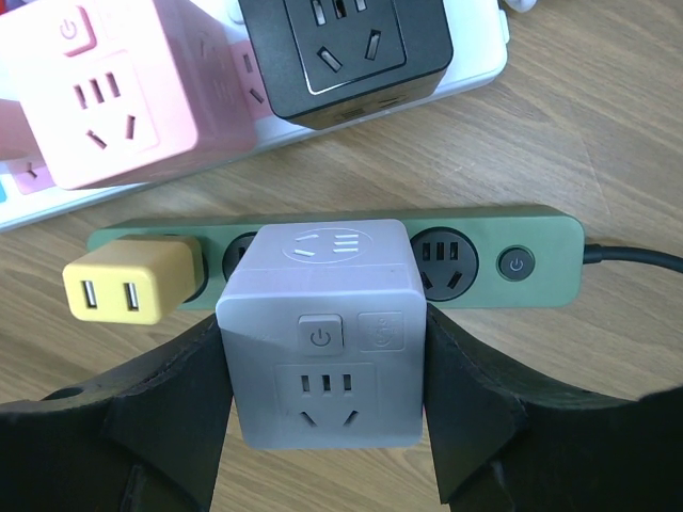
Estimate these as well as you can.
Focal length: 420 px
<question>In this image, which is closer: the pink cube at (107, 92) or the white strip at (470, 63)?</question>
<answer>pink cube</answer>
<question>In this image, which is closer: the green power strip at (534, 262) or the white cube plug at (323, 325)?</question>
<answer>white cube plug</answer>
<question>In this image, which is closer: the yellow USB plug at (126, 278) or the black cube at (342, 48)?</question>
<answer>black cube</answer>
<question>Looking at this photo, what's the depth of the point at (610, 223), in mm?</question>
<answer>216</answer>
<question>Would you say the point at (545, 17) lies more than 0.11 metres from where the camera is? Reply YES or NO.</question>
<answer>YES.</answer>
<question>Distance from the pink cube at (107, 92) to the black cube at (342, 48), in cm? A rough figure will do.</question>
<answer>8</answer>
